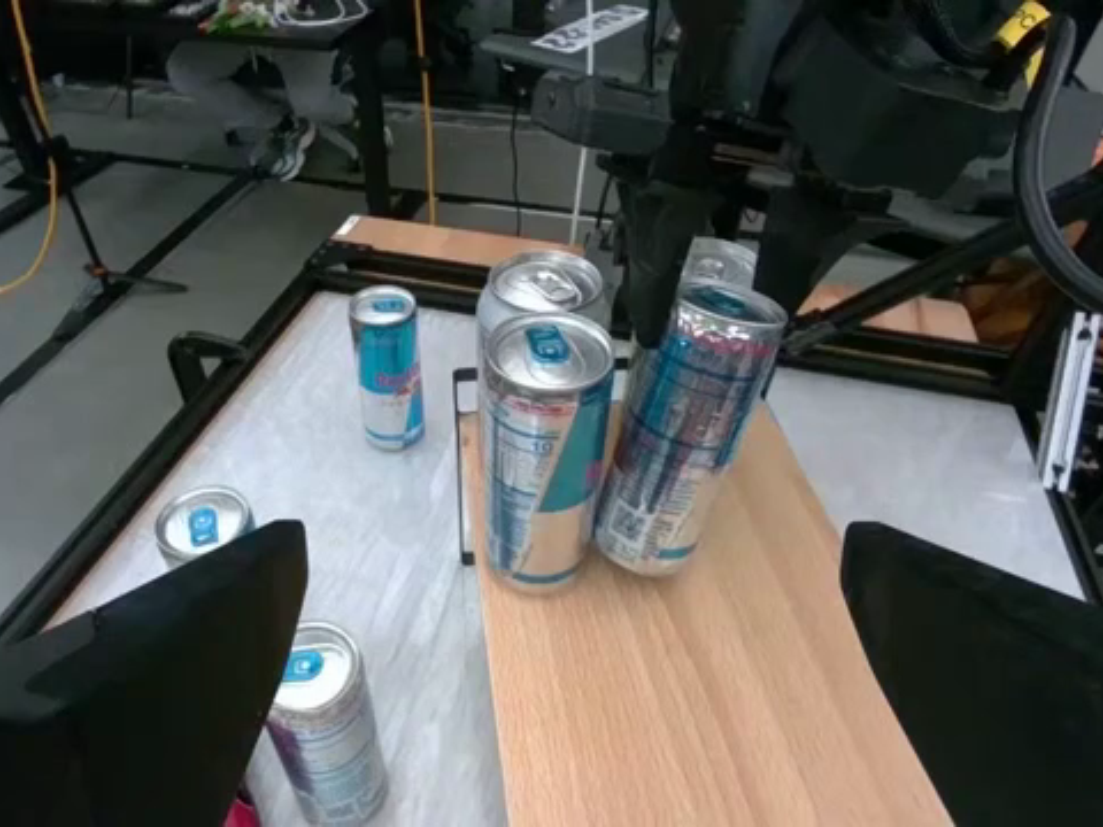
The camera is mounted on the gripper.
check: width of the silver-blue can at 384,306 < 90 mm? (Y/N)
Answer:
Y
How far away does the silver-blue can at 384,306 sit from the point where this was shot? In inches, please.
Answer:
22.7 in or so.
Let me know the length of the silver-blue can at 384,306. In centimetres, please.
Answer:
I'd put the silver-blue can at 384,306 at 13.9 cm.
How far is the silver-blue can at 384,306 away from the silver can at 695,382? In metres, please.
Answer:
Estimated: 0.334 m.
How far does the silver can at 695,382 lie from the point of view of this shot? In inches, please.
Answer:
Somewhere near 11.7 in.
